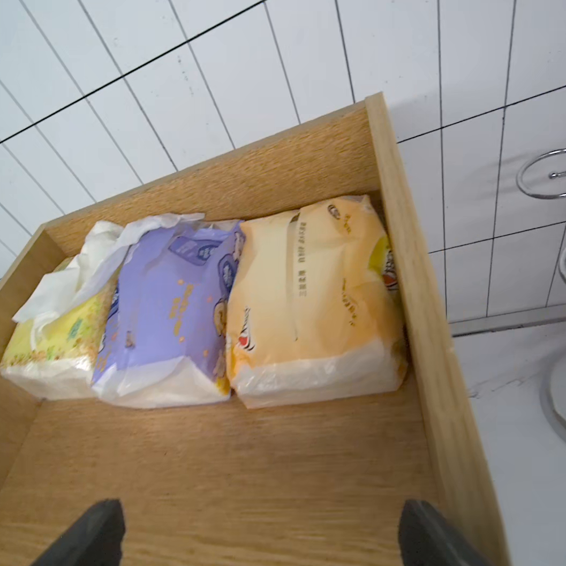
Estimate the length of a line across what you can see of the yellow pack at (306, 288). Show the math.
Real span ≈ 12.3 cm
Edges: (296, 210), (322, 399)
Span in pixels = √((322 − 296)² + (399 − 210)²) = 191 px
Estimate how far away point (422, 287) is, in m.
0.138
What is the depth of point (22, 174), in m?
0.471
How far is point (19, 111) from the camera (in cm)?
41.2
